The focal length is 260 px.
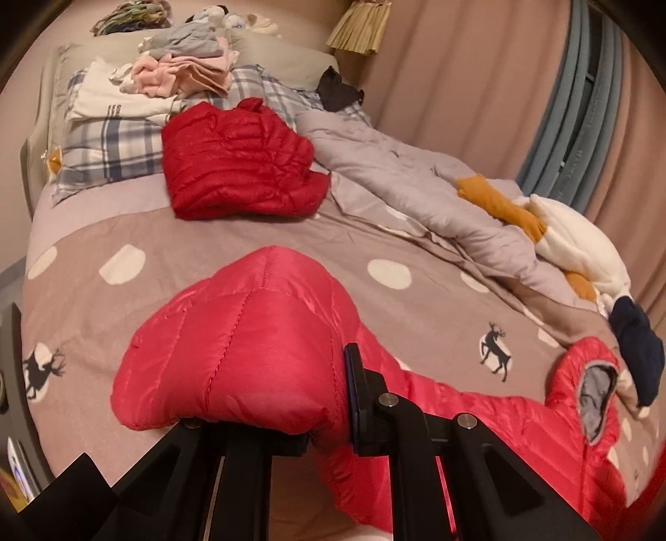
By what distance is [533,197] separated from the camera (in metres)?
0.495

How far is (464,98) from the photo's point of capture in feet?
2.914

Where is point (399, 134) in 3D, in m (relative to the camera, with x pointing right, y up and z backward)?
(0.364, 0.811, -1.183)

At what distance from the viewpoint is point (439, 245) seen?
468mm

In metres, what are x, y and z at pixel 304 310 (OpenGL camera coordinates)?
(-0.010, -0.010, -0.096)

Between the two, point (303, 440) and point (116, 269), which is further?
point (116, 269)

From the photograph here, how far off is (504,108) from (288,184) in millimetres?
1182

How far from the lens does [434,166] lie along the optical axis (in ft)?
2.830

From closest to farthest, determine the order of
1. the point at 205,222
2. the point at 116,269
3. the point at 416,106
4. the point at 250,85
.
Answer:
the point at 116,269 < the point at 205,222 < the point at 250,85 < the point at 416,106

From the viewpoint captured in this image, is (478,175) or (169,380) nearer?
(169,380)

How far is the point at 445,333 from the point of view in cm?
29.6

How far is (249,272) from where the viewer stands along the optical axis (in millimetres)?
106

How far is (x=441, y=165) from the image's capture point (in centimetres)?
86.9

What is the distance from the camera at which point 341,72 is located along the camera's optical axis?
117.1 cm

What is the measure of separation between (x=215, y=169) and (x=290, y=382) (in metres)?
0.366

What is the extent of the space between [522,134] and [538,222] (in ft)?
2.342

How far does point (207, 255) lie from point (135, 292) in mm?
104
